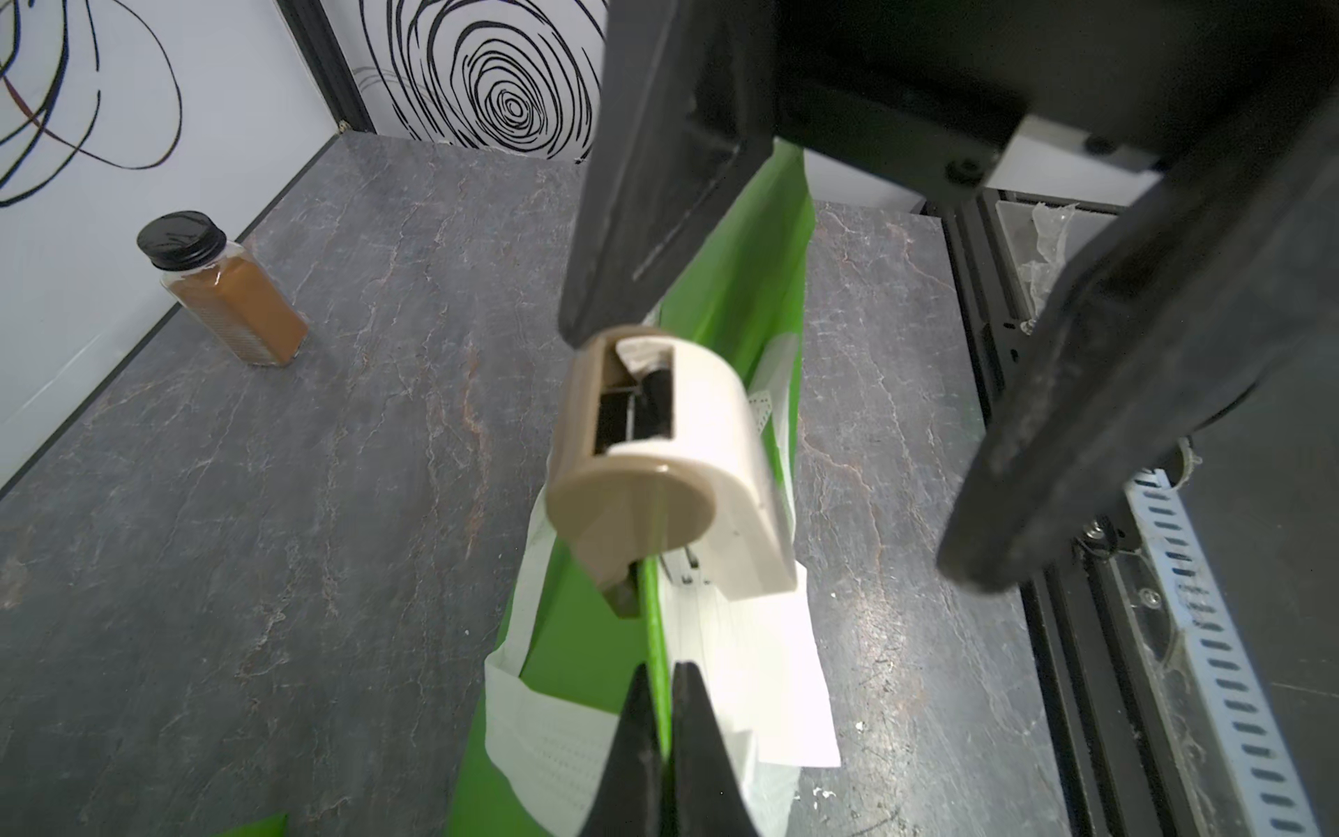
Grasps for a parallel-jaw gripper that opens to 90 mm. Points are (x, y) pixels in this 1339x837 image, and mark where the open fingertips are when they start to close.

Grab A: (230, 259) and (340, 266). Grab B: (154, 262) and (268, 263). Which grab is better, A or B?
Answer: B

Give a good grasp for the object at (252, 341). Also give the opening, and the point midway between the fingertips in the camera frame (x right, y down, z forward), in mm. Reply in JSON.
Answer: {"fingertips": [[135, 301], [271, 242]], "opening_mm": 87, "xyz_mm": [-324, -102, 331]}

